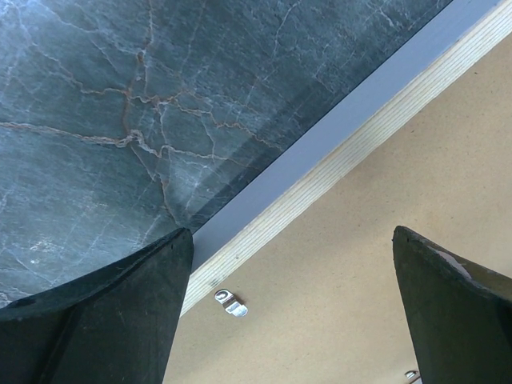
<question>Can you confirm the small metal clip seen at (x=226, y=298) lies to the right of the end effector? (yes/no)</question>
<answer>no</answer>
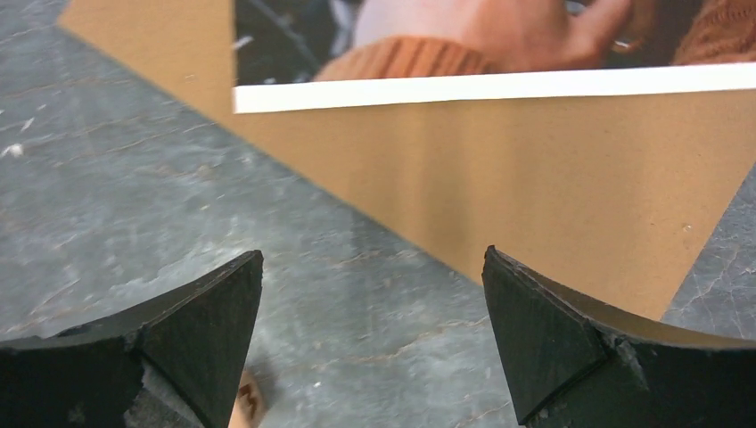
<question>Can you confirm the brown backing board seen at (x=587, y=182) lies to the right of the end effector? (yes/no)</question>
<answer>yes</answer>
